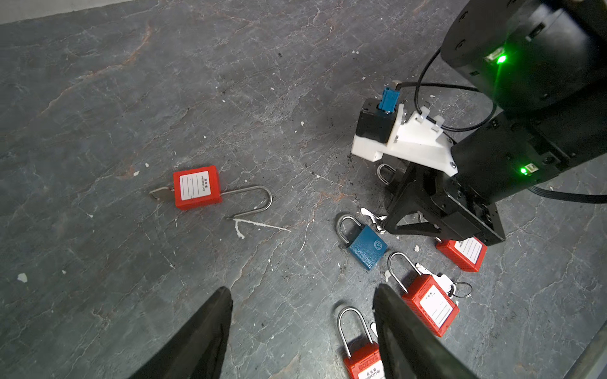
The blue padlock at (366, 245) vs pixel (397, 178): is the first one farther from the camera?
no
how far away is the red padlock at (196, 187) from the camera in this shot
24 cm
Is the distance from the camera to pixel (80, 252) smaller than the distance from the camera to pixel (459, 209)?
no
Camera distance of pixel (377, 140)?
20 cm
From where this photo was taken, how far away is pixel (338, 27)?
38 cm
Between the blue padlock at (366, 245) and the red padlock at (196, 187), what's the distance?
20 cm
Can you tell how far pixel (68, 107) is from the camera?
27 cm
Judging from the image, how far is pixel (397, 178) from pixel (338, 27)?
28 cm
